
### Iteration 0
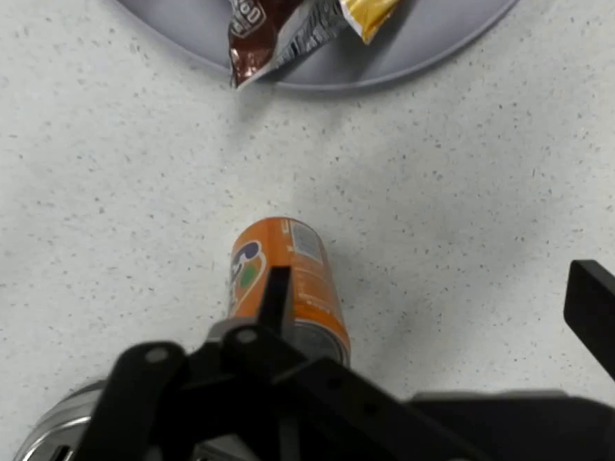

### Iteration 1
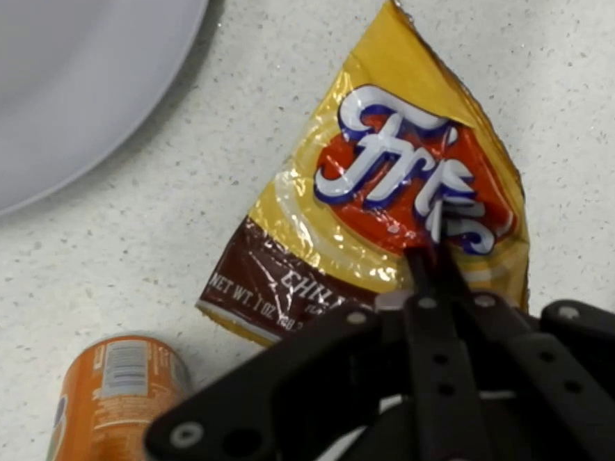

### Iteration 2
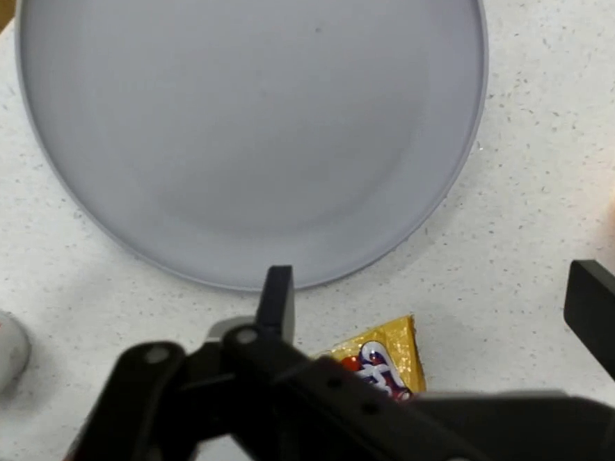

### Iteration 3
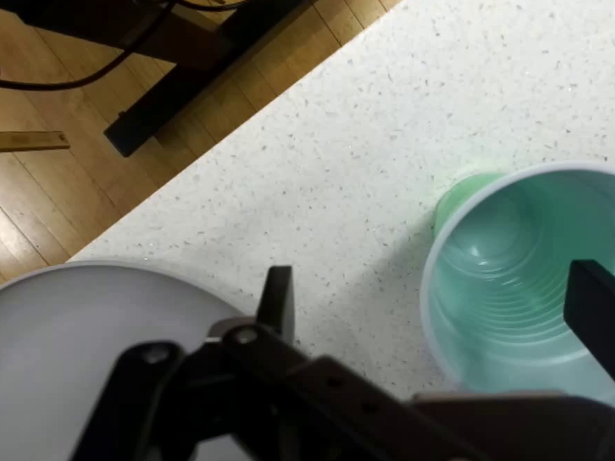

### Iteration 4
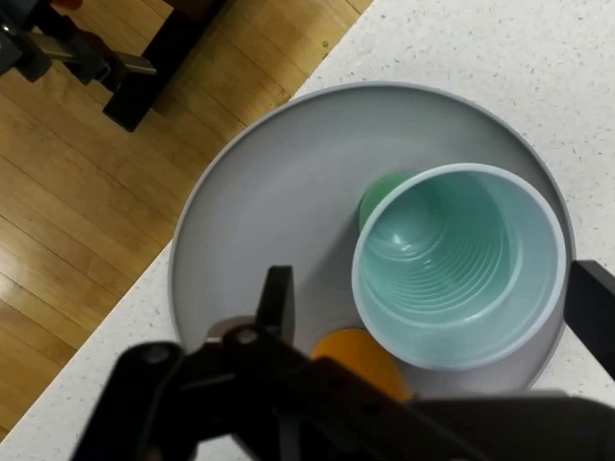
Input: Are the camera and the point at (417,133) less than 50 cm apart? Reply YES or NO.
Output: YES.
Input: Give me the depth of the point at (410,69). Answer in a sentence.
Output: The point at (410,69) appears at a camera distance of 30.7 cm.
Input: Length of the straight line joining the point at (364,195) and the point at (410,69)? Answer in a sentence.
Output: The direct distance between the point at (364,195) and the point at (410,69) works out to 8.2 cm.
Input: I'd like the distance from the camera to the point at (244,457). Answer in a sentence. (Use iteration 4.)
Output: The range from the camera to the point at (244,457) is 37.9 cm.
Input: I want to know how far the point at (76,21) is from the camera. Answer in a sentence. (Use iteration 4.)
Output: The camera is separated from the point at (76,21) by 109.5 cm.
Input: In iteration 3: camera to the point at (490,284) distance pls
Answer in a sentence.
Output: The point at (490,284) lies at roughly 26.2 cm from the camera.
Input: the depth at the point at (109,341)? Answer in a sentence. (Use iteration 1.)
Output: From the look of it, the point at (109,341) is 25.2 cm from the camera.
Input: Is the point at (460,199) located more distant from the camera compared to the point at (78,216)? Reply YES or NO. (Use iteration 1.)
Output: NO.
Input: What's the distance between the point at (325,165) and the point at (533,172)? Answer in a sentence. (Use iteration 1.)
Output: Taking depth into account, the point at (325,165) and the point at (533,172) are 19.3 cm apart.
